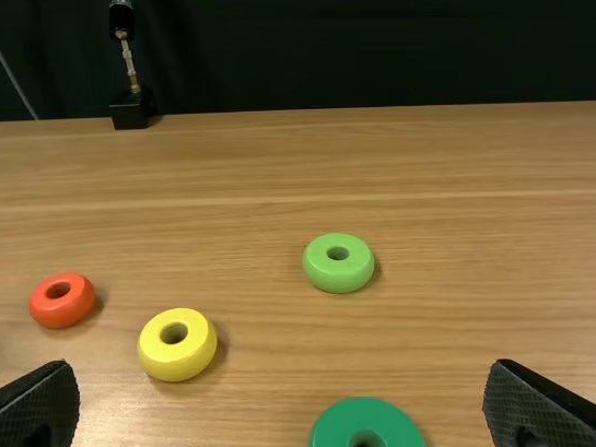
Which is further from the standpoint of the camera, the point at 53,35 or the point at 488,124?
the point at 53,35

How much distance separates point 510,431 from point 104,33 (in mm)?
707

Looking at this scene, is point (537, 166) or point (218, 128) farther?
point (218, 128)

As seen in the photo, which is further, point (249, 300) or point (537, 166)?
point (537, 166)

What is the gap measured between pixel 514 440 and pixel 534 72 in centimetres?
67.7

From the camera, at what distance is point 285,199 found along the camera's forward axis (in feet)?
1.367

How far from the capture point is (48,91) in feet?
2.190

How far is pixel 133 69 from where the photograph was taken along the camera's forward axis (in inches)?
22.71

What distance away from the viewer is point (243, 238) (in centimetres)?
36.7

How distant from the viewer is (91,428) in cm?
23.0

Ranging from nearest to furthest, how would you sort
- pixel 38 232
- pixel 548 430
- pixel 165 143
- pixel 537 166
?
pixel 548 430 < pixel 38 232 < pixel 537 166 < pixel 165 143

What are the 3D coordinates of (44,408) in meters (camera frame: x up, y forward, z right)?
(-0.037, 0.080, -0.050)

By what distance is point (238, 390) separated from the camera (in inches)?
9.81

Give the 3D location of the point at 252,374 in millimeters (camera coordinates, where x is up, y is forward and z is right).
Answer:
(-93, 258, -28)

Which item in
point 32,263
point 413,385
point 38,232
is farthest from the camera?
point 38,232

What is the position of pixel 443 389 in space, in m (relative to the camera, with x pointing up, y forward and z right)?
(-0.097, 0.248, 0.084)

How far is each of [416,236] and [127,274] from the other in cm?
24.0

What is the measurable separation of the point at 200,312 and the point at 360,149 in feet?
0.938

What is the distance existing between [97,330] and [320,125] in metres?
0.376

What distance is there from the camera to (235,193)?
0.427 metres

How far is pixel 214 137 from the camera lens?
538 millimetres

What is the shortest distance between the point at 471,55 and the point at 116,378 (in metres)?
0.617

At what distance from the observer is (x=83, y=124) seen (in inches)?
23.29
